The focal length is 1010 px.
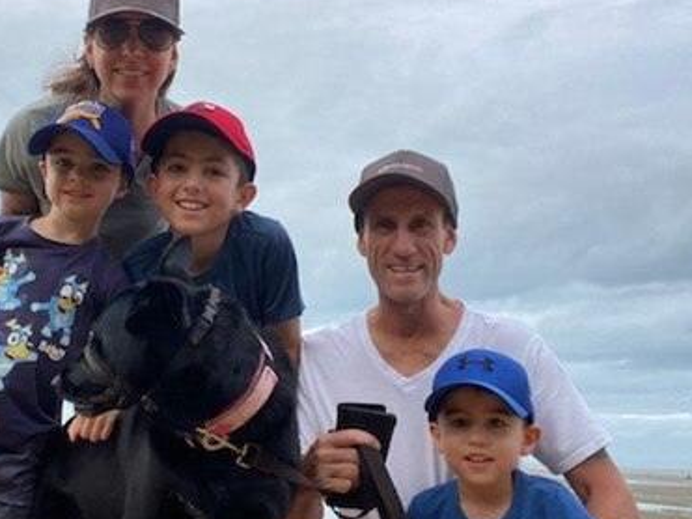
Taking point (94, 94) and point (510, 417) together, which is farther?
point (94, 94)

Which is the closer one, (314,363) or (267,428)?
(267,428)

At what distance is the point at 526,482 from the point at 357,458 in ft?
1.93

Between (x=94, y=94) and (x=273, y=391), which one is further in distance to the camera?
(x=94, y=94)

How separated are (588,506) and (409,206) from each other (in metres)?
1.33

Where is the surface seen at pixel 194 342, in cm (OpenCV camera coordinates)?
(-46, 25, 305)

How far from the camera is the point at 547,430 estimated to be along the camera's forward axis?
3.84 metres

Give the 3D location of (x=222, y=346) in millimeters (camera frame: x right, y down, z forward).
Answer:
(-384, 271, 3132)

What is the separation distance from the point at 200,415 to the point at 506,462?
1.04m

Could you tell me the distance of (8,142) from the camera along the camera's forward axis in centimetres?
433

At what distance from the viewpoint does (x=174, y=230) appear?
12.3ft

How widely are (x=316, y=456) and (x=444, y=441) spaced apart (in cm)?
45

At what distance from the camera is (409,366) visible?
3947 millimetres

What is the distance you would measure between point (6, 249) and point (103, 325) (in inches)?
35.5

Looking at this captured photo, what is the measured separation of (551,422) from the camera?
3839 mm

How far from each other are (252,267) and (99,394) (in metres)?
0.96

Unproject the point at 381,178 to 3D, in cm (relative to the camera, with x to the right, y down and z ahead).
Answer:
(13, -31, 385)

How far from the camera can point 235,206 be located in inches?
151

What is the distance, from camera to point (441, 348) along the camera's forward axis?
13.0ft

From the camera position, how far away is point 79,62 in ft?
14.8

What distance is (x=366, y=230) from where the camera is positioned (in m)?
3.98
